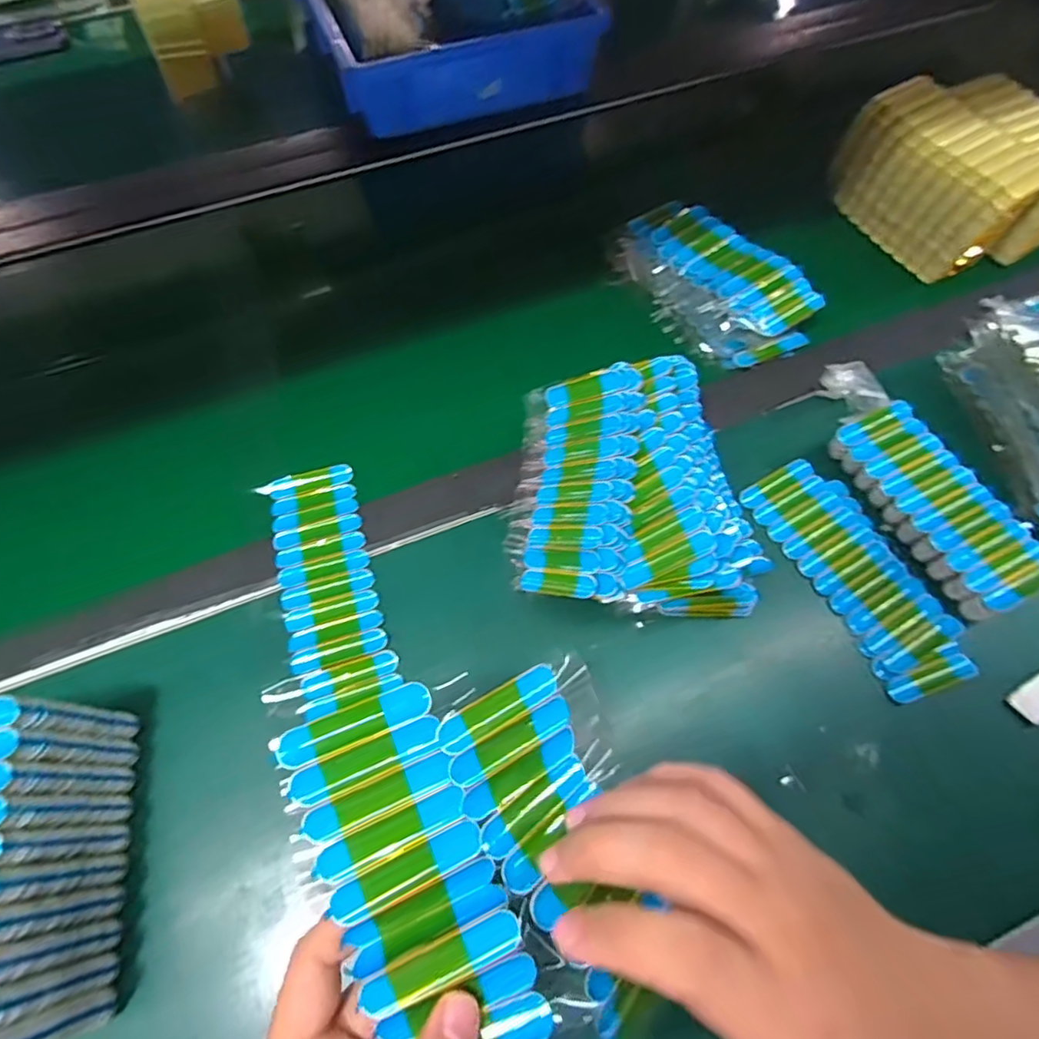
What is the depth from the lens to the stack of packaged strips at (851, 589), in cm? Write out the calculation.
Edges: (778, 468), (946, 687)
True span parallel to the image plane ≈ 19.4 cm
Apparent span = sqrt((946 - 778)^2 + (687 - 468)^2) = 276 px
Focal length ≈ 590 px
Depth = focal length * true span / apparent span = 590 * 19.4 / 276 = 41.5 cm
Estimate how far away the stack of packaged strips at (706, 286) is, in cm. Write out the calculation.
Edges: (619, 232), (806, 345)
True span parallel to the image plane ≈ 19.3 cm
Apparent span = sqrt((806 - 619)^2 + (345 - 232)^2) = 218 px
Depth = focal length * true span / apparent span = 590 * 19.3 / 218 = 52.2 cm
